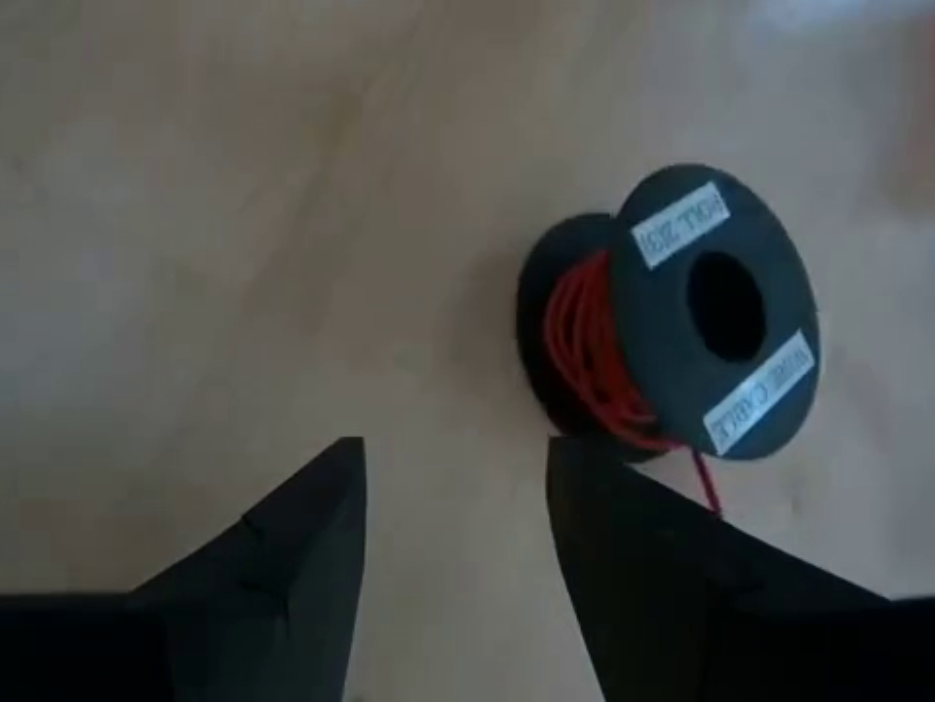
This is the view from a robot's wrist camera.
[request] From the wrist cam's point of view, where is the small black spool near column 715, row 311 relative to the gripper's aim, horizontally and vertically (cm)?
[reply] Adjust 6.2 cm to the right and 1.4 cm up.
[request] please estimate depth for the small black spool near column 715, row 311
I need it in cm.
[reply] Its depth is about 14.4 cm.
